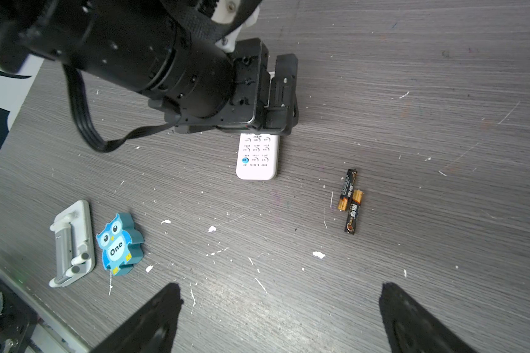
<question>Reading the scene right to left like a line of text, which comes first, the remote control or the battery located at (x=350, y=177)?</question>
<answer>The battery</answer>
<question>If the battery located at (x=350, y=177) gets towed away from the middle of the image, which side goes first, left or right?</question>
<answer>Right</answer>
